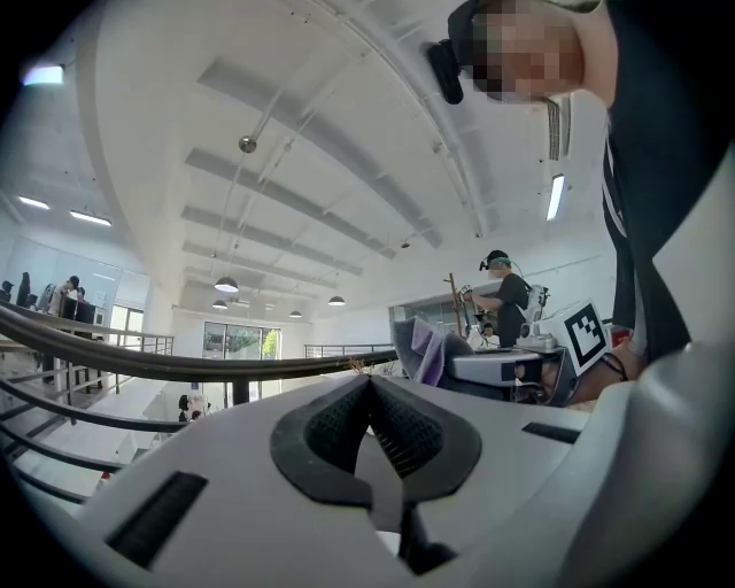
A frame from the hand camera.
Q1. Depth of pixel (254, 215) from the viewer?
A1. around 343 centimetres

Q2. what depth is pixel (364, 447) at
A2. around 44 centimetres

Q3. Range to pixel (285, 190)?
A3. around 296 centimetres

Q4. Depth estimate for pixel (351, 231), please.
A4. around 431 centimetres

